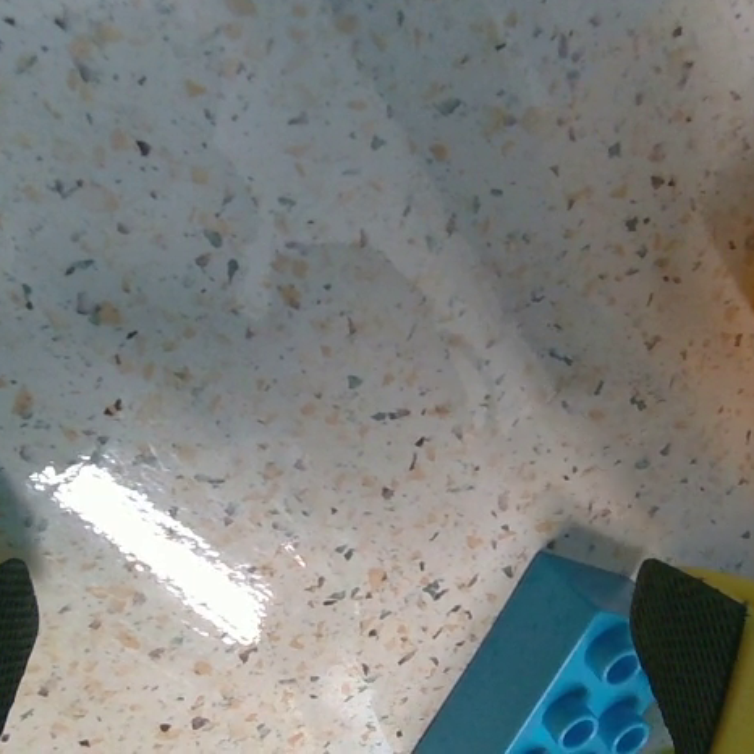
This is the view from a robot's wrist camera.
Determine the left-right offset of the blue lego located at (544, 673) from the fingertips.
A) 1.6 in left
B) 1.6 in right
B
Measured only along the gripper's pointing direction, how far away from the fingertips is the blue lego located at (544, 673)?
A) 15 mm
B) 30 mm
A
